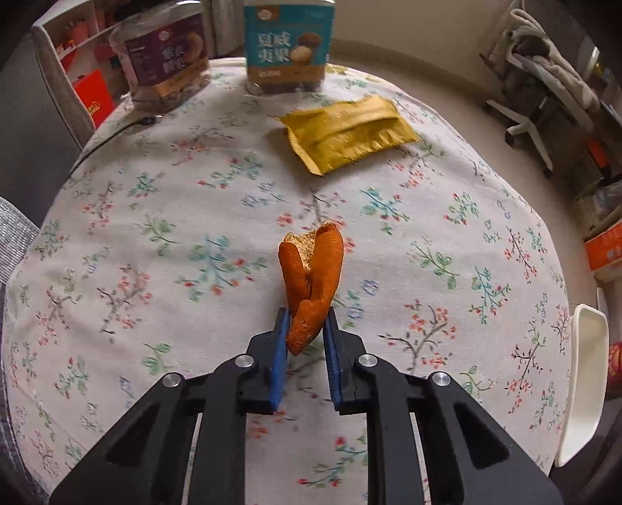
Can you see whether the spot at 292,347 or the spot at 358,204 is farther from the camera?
the spot at 358,204

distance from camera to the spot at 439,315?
138 millimetres

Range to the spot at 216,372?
70 millimetres

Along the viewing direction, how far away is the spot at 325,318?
111 millimetres

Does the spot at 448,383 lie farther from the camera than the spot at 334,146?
no

